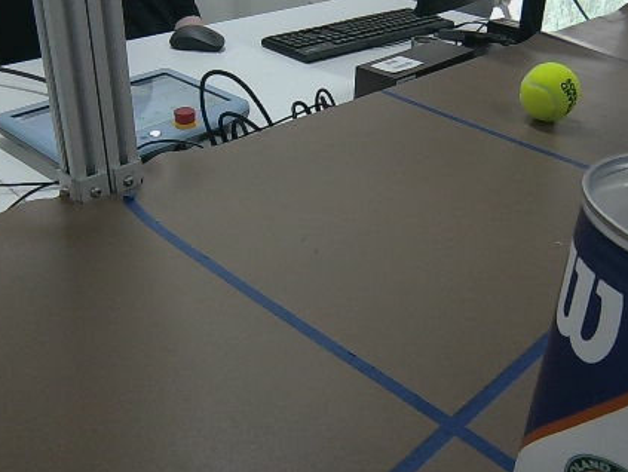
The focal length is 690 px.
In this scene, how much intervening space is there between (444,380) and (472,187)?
274mm

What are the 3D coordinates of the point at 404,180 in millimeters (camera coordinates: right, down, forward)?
(89, -55, 671)

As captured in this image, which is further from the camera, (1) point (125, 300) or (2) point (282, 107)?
(2) point (282, 107)

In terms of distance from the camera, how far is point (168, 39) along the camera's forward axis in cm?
140.1

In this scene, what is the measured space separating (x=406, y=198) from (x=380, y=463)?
306 millimetres

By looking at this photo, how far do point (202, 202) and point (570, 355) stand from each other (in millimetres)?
443

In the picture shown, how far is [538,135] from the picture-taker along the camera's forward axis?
30.45 inches

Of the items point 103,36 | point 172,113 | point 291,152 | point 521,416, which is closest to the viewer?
point 521,416

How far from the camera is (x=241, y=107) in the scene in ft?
3.299

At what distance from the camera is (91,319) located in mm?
480

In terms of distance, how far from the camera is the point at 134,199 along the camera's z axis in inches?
24.37

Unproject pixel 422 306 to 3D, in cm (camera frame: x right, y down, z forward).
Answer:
(7.9, 5.1, 50.3)

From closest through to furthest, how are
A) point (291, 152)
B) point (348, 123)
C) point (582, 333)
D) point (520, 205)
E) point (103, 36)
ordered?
point (582, 333), point (103, 36), point (520, 205), point (291, 152), point (348, 123)

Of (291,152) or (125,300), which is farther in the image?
(291,152)

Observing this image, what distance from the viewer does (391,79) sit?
1044 mm

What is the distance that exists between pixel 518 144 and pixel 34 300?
1.694 ft

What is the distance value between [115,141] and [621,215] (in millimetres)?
470

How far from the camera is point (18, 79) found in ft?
3.772

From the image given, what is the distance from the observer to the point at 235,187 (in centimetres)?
64.6

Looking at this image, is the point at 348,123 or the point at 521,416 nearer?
the point at 521,416

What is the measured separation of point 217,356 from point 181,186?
23.4 cm

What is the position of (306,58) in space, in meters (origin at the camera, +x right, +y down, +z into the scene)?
(-0.014, -0.335, 1.291)

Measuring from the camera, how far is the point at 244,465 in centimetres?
38.0
